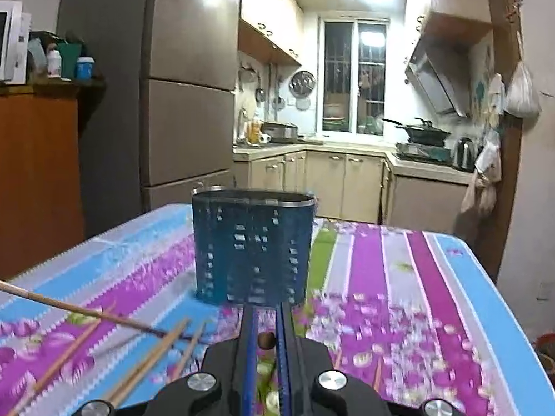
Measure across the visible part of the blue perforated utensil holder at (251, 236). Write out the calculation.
True size ≈ 14.3 cm
Edge pixels: (195, 245), (309, 248)
Apparent size = √((309 − 195)² + (248 − 245)²) = 114 px
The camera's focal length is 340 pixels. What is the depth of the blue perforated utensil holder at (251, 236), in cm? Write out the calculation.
Distance = focal length × true size / apparent size = 340 × 14.3 / 114 = 42.6 cm
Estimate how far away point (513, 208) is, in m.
1.27
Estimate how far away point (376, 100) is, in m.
3.48
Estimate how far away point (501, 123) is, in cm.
126.2
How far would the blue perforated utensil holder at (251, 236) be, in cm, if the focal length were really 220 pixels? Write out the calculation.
Distance = focal length × true size / apparent size = 220 × 14.3 / 114 = 27.6 cm
